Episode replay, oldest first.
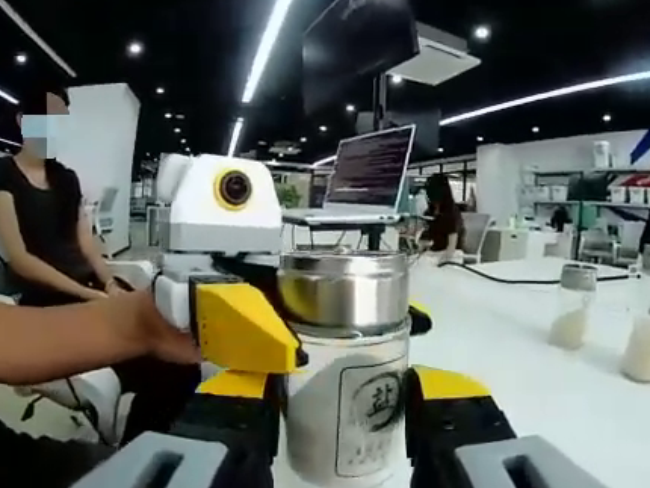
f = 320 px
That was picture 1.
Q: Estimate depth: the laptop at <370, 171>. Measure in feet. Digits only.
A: 2.8
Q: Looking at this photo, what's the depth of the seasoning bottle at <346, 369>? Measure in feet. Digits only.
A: 0.3
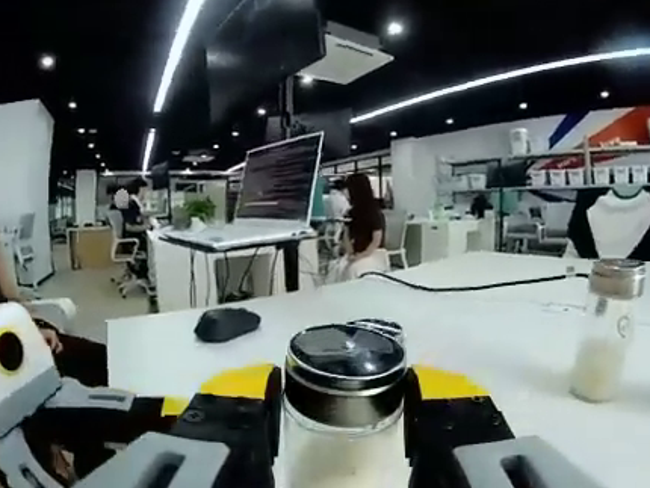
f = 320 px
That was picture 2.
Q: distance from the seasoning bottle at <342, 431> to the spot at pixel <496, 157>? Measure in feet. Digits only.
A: 18.6
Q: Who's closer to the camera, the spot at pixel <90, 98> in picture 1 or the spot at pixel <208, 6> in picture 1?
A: spot at pixel <208, 6> in picture 1
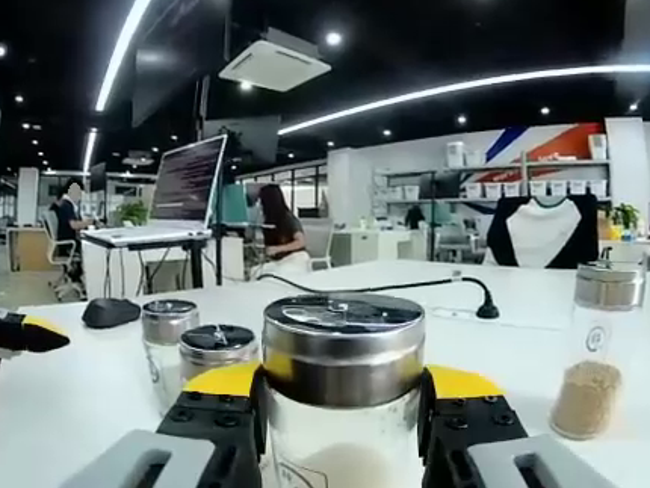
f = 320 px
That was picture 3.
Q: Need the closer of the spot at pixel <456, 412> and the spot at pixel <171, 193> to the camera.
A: spot at pixel <456, 412>
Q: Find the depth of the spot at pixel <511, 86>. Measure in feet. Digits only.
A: 12.1
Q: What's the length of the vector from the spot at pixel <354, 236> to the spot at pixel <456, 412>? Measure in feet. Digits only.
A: 11.7
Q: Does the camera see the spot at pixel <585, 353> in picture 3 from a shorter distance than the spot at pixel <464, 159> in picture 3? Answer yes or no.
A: yes
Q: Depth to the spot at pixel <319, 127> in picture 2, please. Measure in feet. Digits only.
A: 6.5
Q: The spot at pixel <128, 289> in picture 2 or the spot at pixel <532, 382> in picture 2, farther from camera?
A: spot at pixel <128, 289> in picture 2
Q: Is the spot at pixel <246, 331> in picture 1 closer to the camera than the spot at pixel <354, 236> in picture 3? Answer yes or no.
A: yes
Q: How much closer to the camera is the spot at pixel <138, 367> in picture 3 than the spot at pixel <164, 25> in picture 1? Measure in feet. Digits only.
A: 8.1
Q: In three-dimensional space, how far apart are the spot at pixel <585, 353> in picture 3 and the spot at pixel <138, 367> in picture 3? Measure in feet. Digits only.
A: 1.3
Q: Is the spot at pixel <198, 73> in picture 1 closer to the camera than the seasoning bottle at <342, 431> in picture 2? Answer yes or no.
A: no
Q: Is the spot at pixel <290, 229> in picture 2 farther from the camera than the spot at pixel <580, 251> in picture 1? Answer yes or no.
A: no
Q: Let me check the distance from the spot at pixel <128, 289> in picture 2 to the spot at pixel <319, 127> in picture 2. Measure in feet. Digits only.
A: 9.6
